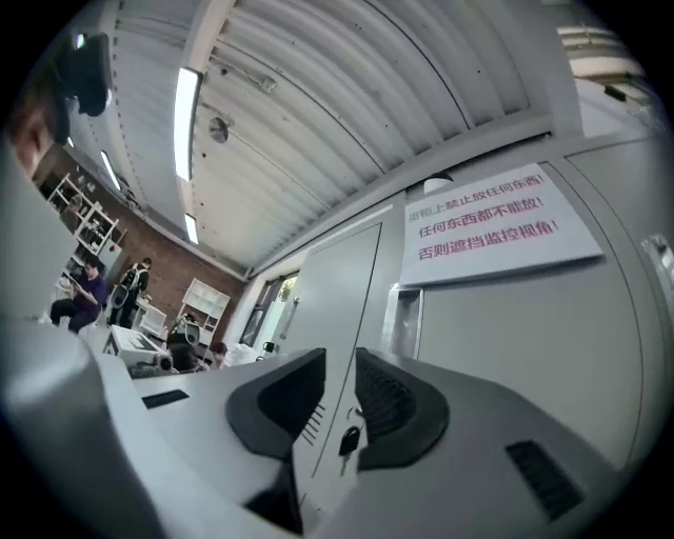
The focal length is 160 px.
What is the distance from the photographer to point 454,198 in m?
0.186

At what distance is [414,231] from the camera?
0.701ft

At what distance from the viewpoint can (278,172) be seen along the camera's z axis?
4.732 feet

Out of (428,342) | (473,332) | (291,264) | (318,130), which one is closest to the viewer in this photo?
(473,332)

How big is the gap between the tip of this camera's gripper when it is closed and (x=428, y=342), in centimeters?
10.0

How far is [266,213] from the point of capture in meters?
2.064

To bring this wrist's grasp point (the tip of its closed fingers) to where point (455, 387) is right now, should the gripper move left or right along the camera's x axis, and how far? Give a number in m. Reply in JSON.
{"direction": "right", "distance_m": 0.058}

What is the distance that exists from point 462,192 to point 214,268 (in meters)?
5.028

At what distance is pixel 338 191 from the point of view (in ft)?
4.926

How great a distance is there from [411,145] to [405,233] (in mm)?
1233

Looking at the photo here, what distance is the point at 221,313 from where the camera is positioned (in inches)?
142.51

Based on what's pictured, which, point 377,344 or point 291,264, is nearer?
point 377,344

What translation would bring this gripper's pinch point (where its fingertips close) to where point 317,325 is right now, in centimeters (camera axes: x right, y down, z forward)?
(-3.1, 4.8, 17.6)

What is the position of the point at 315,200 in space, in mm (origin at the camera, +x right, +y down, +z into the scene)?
(-255, -788, 1682)

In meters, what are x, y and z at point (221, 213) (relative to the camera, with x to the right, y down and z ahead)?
(-2.004, -0.997, 2.294)

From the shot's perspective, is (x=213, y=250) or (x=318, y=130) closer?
(x=318, y=130)

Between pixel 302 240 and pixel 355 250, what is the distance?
6.066 feet

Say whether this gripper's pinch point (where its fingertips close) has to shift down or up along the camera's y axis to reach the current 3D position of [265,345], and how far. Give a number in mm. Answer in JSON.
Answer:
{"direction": "down", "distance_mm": 125}

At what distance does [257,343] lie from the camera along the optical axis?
97.26 inches

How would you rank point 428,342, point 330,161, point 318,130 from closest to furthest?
point 428,342 → point 318,130 → point 330,161

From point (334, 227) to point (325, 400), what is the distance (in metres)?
1.630

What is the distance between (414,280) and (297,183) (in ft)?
5.670

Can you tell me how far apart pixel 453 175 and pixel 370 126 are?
0.678 meters

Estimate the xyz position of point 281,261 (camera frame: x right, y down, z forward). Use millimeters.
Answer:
(-963, -160, 2622)

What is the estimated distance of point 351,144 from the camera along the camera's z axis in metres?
1.068

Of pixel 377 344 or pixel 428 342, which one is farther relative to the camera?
pixel 377 344

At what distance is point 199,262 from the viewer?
138.29 inches
